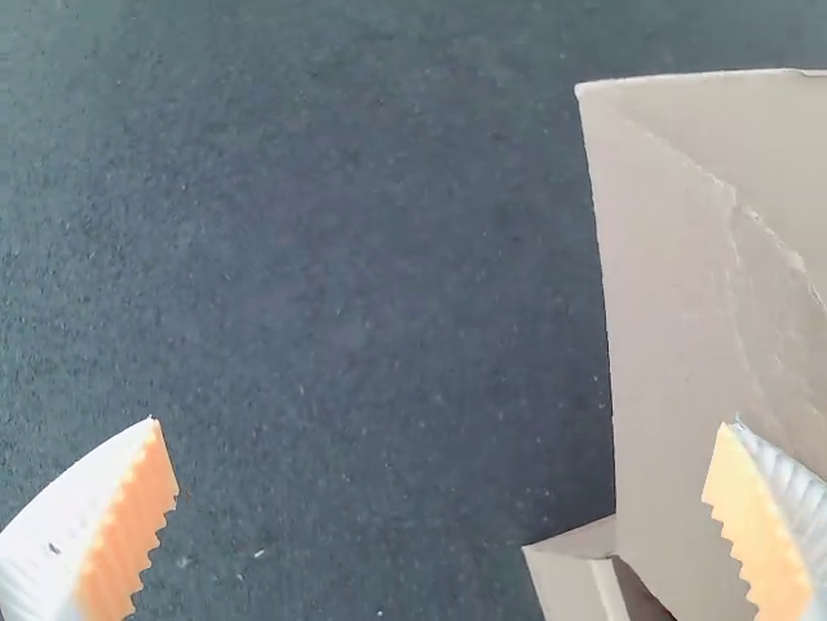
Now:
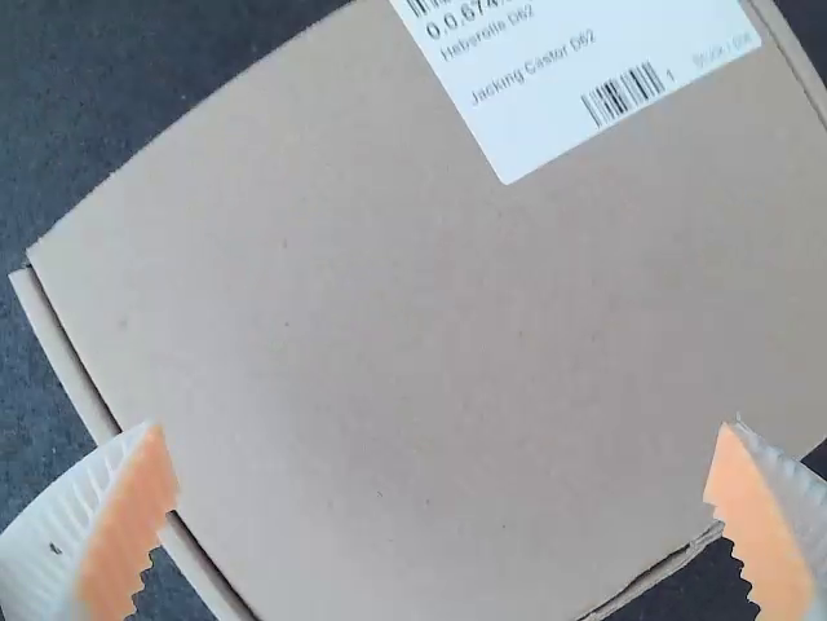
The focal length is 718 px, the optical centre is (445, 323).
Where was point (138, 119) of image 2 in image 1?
[547, 371]
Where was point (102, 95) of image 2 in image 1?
[516, 331]
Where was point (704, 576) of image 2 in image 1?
out of view
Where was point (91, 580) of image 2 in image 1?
on the gripper
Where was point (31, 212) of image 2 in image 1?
[418, 406]
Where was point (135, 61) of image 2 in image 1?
[551, 315]
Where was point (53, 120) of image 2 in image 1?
[459, 330]
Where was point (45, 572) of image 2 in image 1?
on the gripper
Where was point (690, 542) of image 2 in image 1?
out of view
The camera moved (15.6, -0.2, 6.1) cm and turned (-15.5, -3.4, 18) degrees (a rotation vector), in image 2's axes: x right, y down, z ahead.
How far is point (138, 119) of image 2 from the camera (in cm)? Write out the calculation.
In image 1: (547, 371)
Lens distortion: too large to triangulate
Depth by eye ≈ 21.7 cm
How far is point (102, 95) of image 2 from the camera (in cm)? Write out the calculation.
In image 1: (516, 331)
Lens distortion: too large to triangulate
Depth by eye ≈ 21.6 cm
